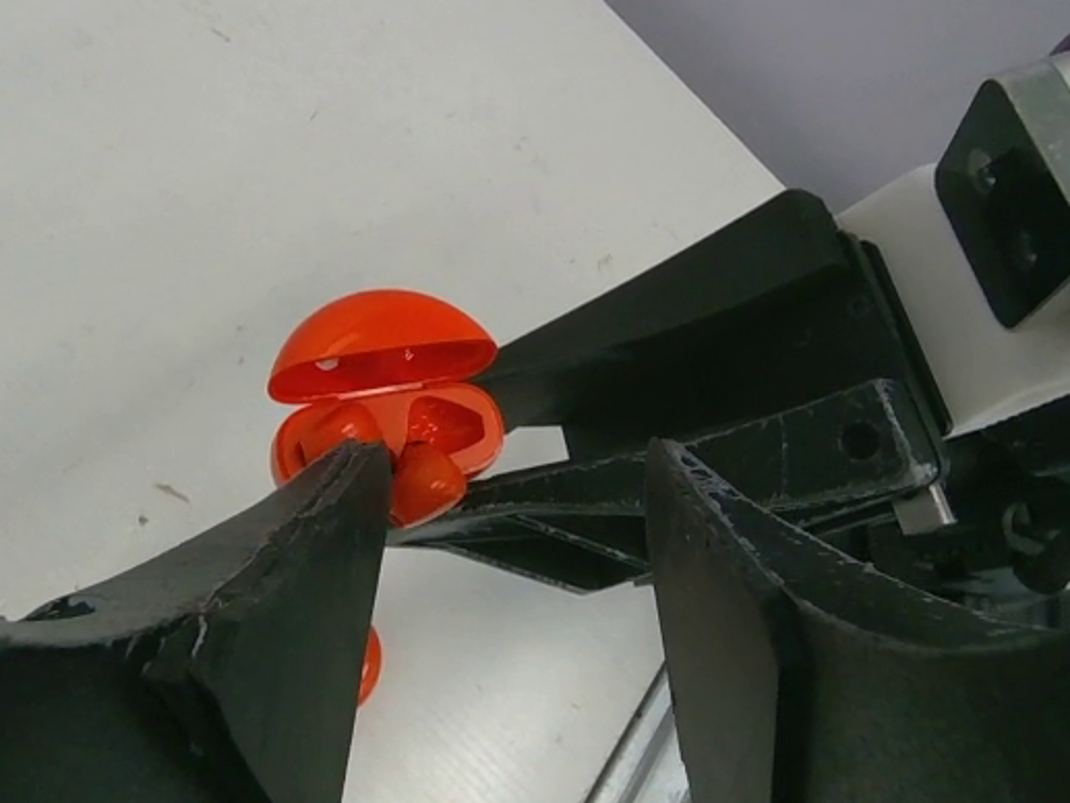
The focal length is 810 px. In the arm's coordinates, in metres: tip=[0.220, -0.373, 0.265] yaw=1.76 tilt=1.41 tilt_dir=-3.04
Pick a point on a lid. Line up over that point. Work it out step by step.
Lid: pixel (371, 340)
Going straight down, the gripper lands at: (464, 493)
Error right in the image: about -0.025 m
Error up in the image: about 0.024 m
Image right, in the arm's axes = (cos(yaw), sin(yaw)) = (cos(1.76), sin(1.76)) = (-0.188, 0.982)
Image up, in the arm's axes = (-sin(yaw), cos(yaw)) = (-0.982, -0.188)
Move = error right * image right + error up * image up = -0.025 * (-0.188, 0.982) + 0.024 * (-0.982, -0.188) = (-0.019, -0.029) m
New position = tip + move = (0.220, -0.373) + (-0.019, -0.029) = (0.201, -0.402) m
Length of the move = sqrt((-0.019)^2 + (-0.029)^2) = 0.035 m
Lined up to begin with (within 0.02 m)? 0.035 >= 0.02, so no
